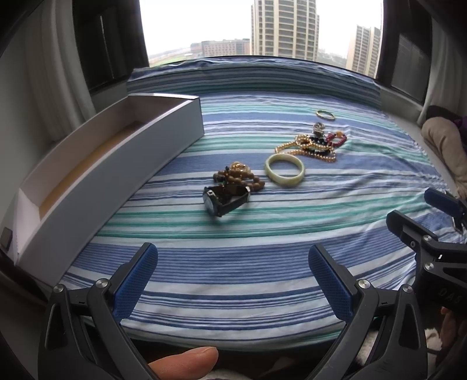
object length the dark watch - 6.7 centimetres
estimated 3D distance, the dark watch at <218, 201> to the striped cover at <232, 281> - 11.0 centimetres
